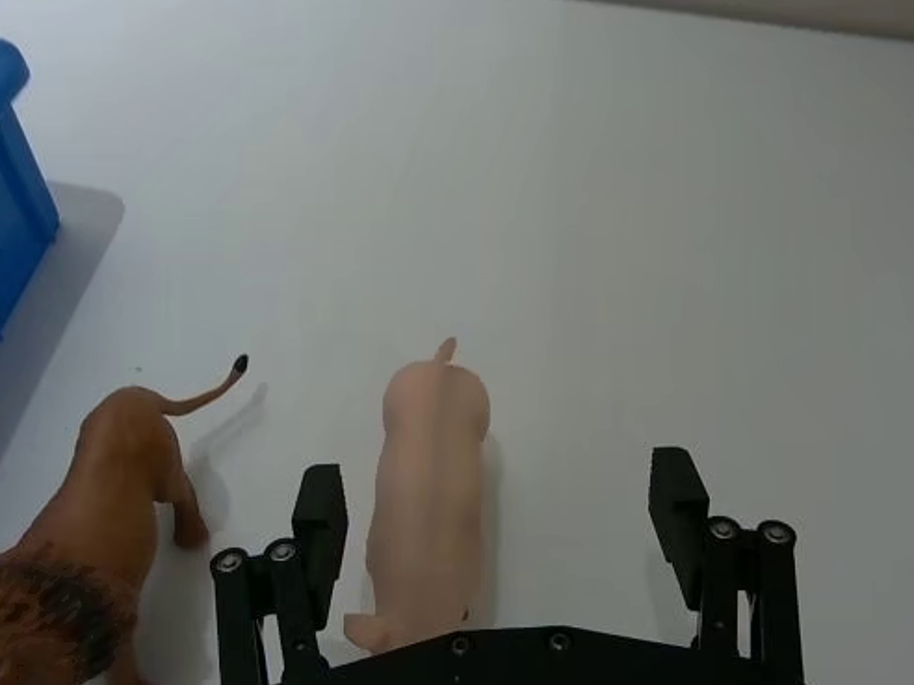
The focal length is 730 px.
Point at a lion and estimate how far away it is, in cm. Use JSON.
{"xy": [10, 632], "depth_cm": 13.1}
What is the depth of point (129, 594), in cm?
15.8
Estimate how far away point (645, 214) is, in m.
0.32
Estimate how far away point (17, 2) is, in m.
0.38
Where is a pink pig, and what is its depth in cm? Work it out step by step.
Location: (428, 516)
Endpoints: (375, 488), (481, 507)
Size in the image = sqrt((481 - 375)**2 + (507 - 488)**2) = 108 px
Physical size ~ 2.8 cm
Depth = focal length * physical size / size in the image = 730 * 2.8 / 108 = 18.9 cm
